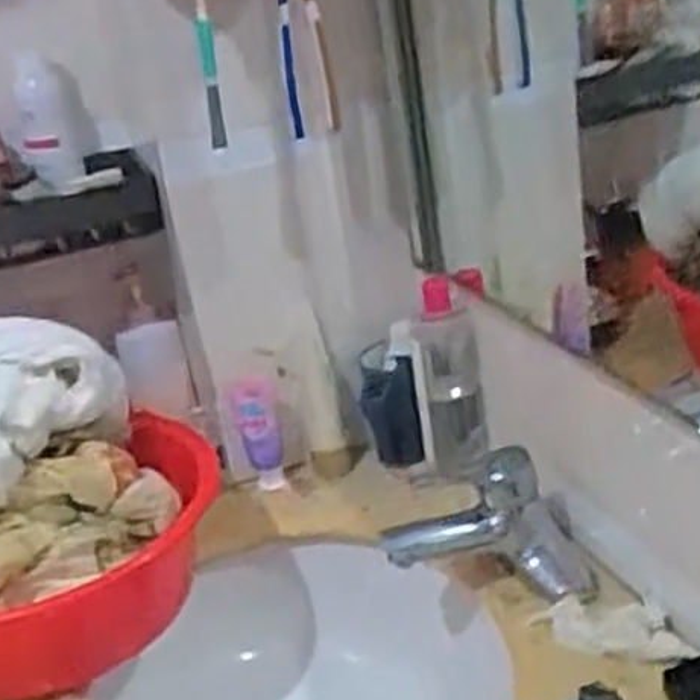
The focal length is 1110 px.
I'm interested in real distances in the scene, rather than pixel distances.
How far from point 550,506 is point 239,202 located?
0.40 metres

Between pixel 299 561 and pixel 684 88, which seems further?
pixel 684 88

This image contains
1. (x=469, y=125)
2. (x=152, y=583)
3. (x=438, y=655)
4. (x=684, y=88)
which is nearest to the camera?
(x=152, y=583)

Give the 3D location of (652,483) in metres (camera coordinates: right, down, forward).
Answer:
(0.268, 0.119, 0.966)

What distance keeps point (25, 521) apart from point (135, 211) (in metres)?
0.32

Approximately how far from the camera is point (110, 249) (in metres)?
1.08

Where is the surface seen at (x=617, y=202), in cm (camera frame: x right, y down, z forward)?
(33.1, -18.2, 135.5)

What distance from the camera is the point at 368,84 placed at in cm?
103.0

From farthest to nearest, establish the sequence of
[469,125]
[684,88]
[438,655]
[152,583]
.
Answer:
[684,88], [469,125], [438,655], [152,583]

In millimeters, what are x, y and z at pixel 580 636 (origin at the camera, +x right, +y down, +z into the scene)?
(181, 226, 856)

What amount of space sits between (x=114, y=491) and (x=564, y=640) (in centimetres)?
38.2

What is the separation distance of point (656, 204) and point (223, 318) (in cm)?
53.5

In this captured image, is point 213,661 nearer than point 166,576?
No

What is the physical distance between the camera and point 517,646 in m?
0.88

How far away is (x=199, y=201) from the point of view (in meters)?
1.04

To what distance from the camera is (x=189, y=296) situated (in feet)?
3.77

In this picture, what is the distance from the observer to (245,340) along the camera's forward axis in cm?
119.0

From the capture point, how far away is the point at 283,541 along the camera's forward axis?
108.4cm

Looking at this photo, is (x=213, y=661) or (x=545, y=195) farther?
(x=545, y=195)

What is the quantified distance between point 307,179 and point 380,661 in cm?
45.7

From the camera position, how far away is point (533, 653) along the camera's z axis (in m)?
0.87

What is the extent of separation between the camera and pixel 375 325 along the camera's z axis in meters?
1.18

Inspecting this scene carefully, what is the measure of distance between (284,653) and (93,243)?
42.6 cm
